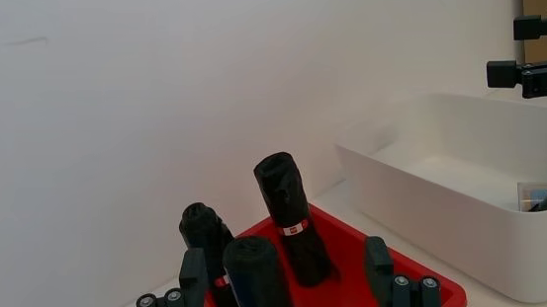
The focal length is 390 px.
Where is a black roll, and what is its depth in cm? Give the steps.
Pixel: (277, 173)
Opposite edges: (276, 226), (310, 213)
Apparent span = √((310 - 276)² + (226 - 213)²) = 36 px
True span ≈ 4.0 cm
Depth = focal length · true span / apparent span = 390 · 4.0 / 36 = 43.3 cm
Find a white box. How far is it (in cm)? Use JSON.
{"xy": [435, 168], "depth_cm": 59.9}
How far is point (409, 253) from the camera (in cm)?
46.2
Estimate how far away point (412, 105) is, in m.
0.603
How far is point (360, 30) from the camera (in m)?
0.623
